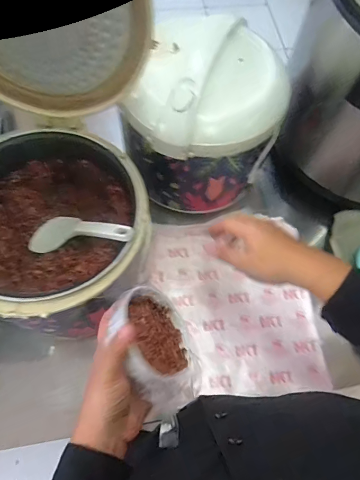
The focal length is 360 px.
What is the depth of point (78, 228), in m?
0.463
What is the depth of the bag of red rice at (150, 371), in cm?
36.8
